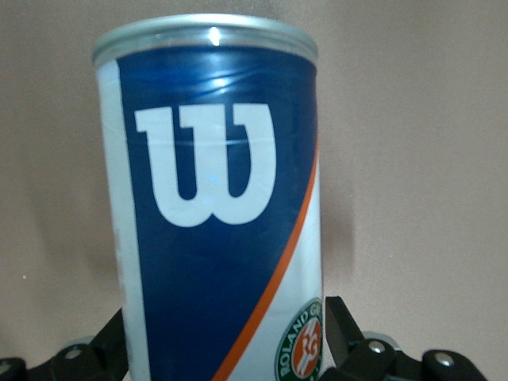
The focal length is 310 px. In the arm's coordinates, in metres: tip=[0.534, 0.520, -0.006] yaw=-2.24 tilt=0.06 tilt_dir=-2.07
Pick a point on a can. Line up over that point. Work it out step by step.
Can: pixel (209, 113)
Where the gripper would land: (235, 303)
Error right in the image ~ -0.005 m
Error up in the image ~ 0.090 m
Image right, in the arm's axes = (cos(yaw), sin(yaw)) = (cos(-2.24), sin(-2.24)) = (-0.620, -0.784)
Image up, in the arm's axes = (-sin(yaw), cos(yaw)) = (0.784, -0.620)
Move = error right * image right + error up * image up = -0.005 * (-0.620, -0.784) + 0.090 * (0.784, -0.620) = (0.074, -0.052) m
Goal = tip + move = (0.534, 0.520) + (0.074, -0.052) = (0.608, 0.468) m
Distance to move = sqrt(0.074**2 + (-0.052)**2) = 0.090 m
Lined up before the move (within 0.02 m)? 0.090 >= 0.02, so no
